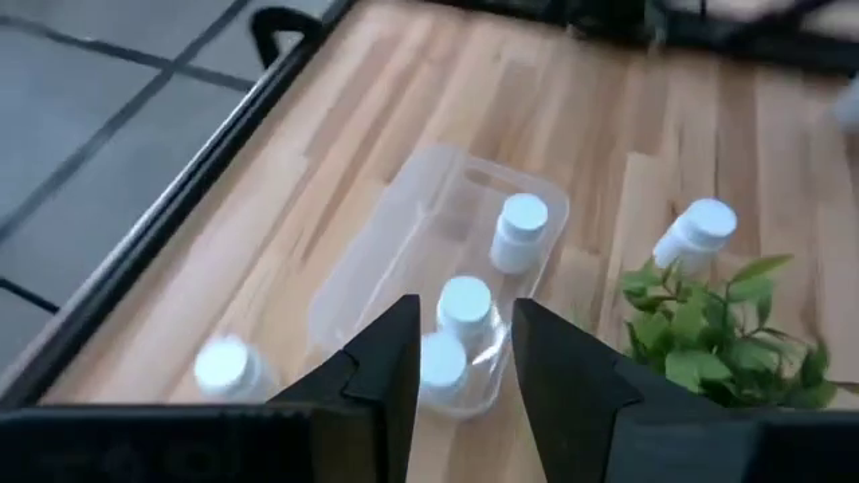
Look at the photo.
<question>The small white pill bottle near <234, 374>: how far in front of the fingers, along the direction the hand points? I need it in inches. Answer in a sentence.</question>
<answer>Only counting the approach direction, the small white pill bottle near <234, 374> is forward of the fingertip plane by 5.6 in.</answer>
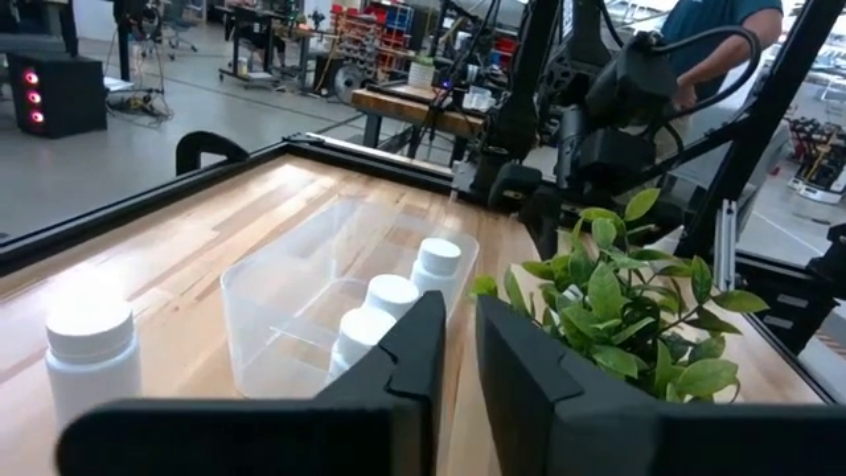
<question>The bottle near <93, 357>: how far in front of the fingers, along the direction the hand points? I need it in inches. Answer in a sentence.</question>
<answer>Only counting the approach direction, the bottle near <93, 357> is forward of the fingertip plane by 3.3 in.</answer>
